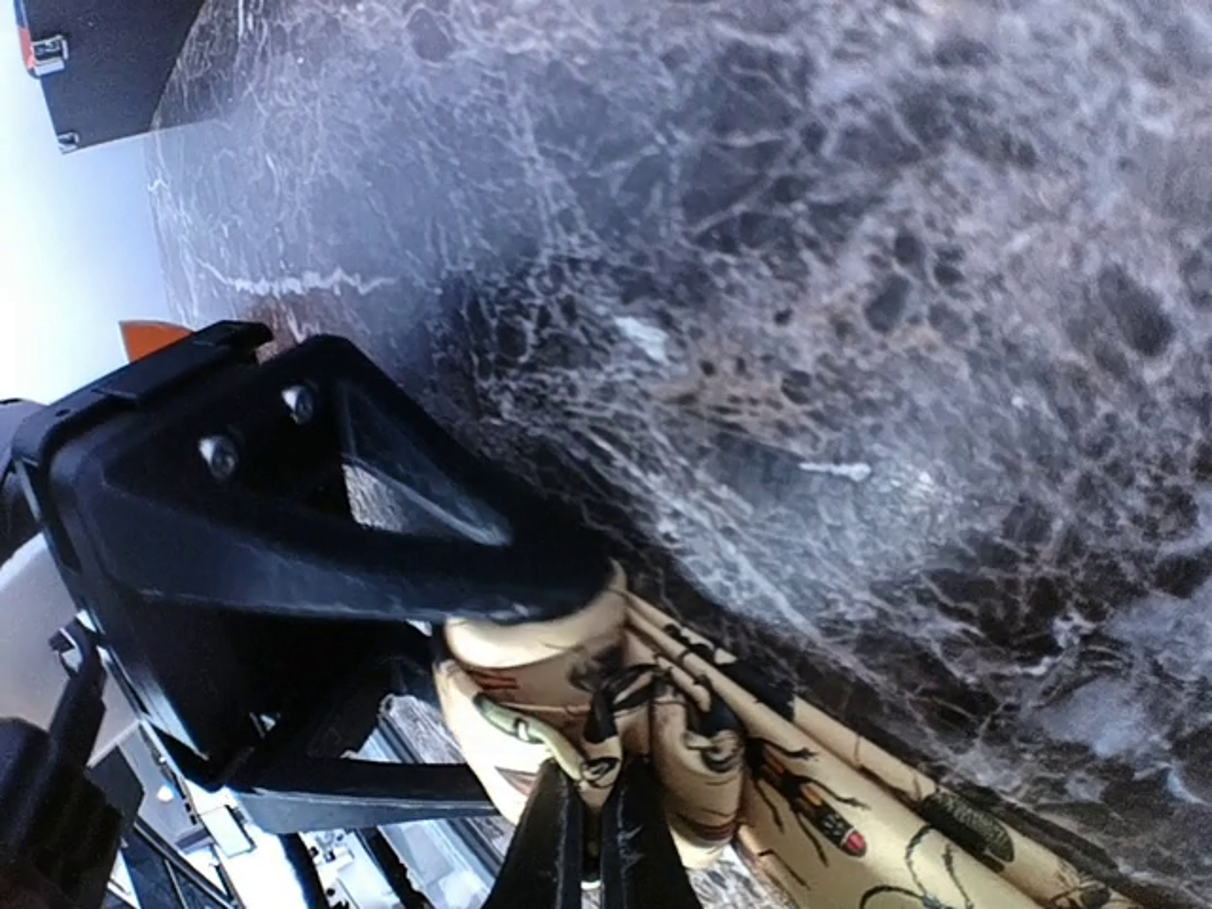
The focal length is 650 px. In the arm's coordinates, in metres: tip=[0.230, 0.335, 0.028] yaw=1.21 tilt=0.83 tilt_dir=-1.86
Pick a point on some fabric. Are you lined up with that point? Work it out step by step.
Fabric: at (836, 822)
Where the gripper would land if lowered straight down: (673, 720)
Gap right in the image ≈ 0.034 m
Gap up in the image ≈ 0.014 m, after correcting for the viewing angle (in raw pixels, the point is below the landing spot)
Image right, in the arm's axes = (cos(yaw), sin(yaw)) = (cos(1.21), sin(1.21)) = (0.353, 0.936)
Image up, in the arm's axes = (-sin(yaw), cos(yaw)) = (-0.936, 0.353)
Move = gap right × image right + gap up × image up = 0.034 × (0.353, 0.936) + 0.014 × (-0.936, 0.353) = (-0.001, 0.037) m
Goal = tip + move = (0.230, 0.335) + (-0.001, 0.037) = (0.229, 0.372) m
Length of the move = √((-0.001)² + 0.037²) = 0.037 m
Lined up (within 0.02 m)? 0.037 ≥ 0.02, so no
